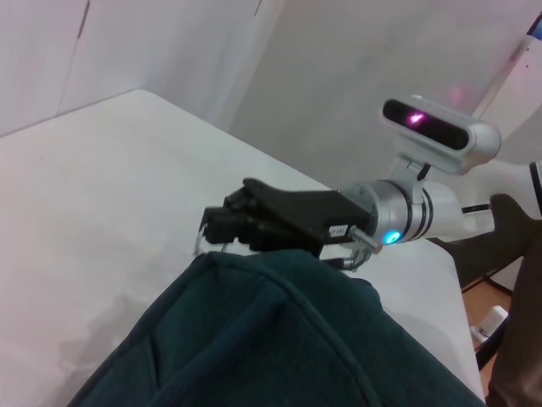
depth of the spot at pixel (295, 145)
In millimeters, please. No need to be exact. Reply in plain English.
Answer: I'd estimate 1734 mm.
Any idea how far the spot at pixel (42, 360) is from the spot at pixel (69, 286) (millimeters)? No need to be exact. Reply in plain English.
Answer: Just about 78 mm.
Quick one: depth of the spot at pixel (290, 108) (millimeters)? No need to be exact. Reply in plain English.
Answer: Close to 1679 mm.
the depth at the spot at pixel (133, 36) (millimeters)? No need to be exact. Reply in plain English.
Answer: The depth is 709 mm.
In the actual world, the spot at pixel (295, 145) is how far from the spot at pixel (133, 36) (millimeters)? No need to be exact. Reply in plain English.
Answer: Approximately 1062 mm.
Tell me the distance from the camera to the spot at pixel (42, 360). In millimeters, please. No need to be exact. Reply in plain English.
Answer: It's 356 mm away.
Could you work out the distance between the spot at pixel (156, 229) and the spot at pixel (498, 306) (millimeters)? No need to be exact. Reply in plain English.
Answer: Estimated: 1858 mm.
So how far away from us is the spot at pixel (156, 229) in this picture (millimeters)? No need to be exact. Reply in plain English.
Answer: That's 540 mm.
